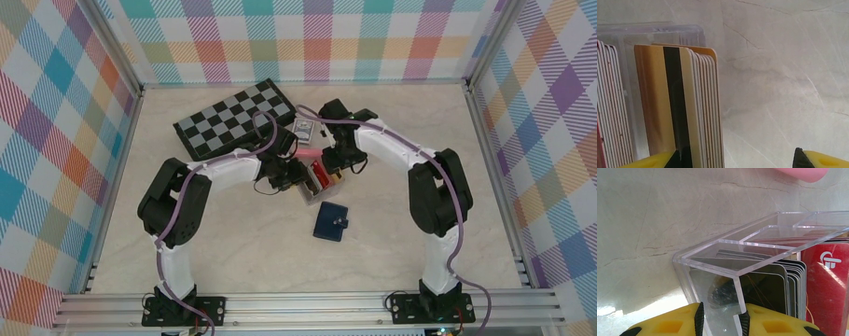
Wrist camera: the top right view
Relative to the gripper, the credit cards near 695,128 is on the left.
